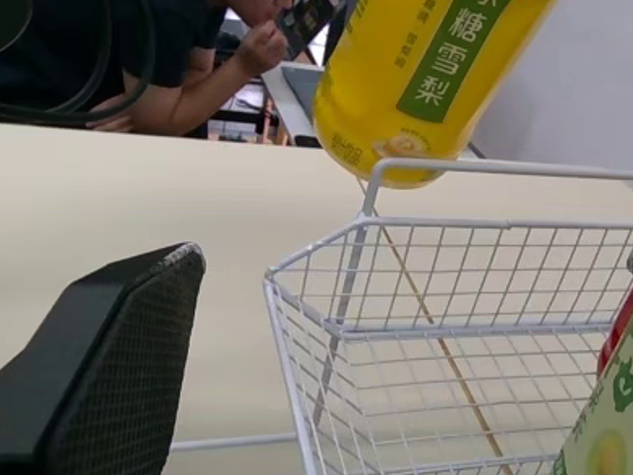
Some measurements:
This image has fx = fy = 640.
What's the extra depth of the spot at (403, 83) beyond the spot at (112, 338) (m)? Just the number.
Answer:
0.128
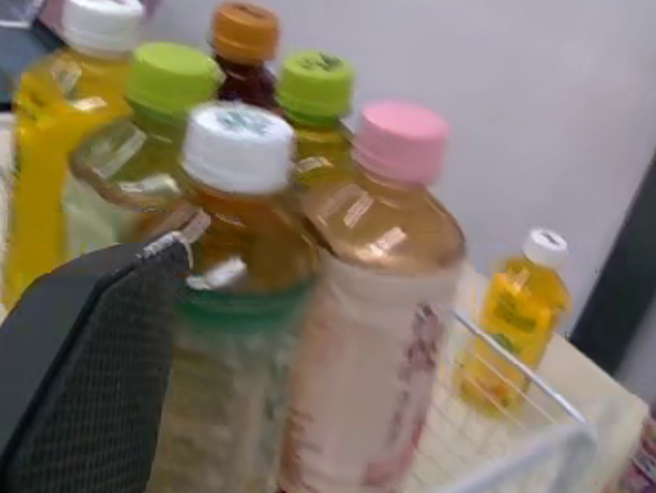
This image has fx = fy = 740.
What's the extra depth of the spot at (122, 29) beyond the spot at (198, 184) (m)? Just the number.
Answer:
0.097
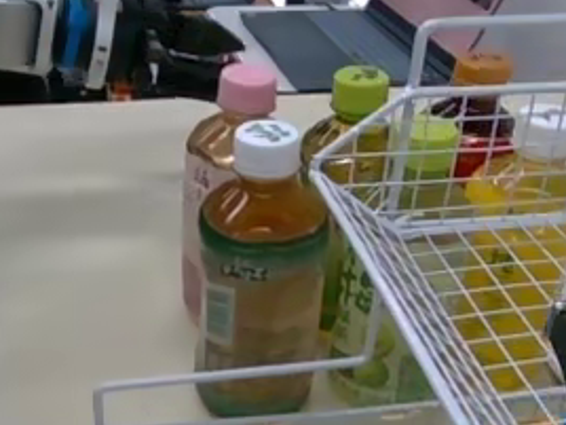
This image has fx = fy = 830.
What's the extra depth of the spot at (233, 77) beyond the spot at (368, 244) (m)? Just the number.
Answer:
0.138
